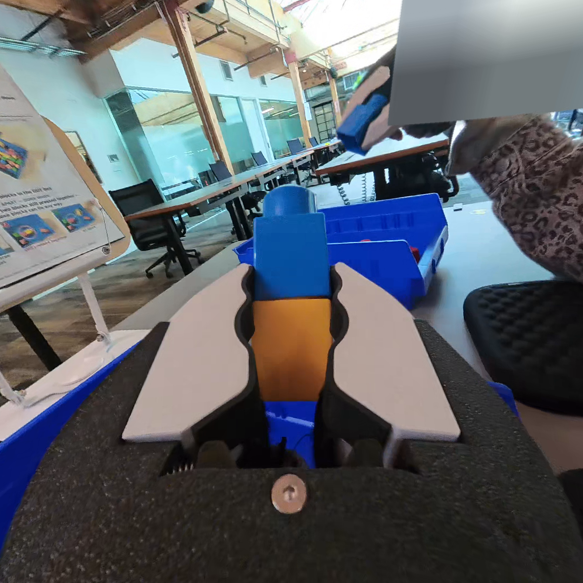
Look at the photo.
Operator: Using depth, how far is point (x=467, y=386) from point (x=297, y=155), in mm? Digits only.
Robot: 4923
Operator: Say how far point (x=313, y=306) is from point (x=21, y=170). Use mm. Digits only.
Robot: 490
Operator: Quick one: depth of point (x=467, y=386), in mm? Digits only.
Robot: 72
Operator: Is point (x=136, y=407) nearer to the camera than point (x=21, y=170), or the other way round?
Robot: point (x=136, y=407)
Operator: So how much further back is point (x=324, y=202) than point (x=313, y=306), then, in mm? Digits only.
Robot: 4530
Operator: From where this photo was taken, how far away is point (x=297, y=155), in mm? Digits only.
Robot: 4521
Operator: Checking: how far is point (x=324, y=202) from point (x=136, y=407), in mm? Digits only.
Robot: 4828
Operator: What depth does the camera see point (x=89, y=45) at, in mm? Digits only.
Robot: 4410
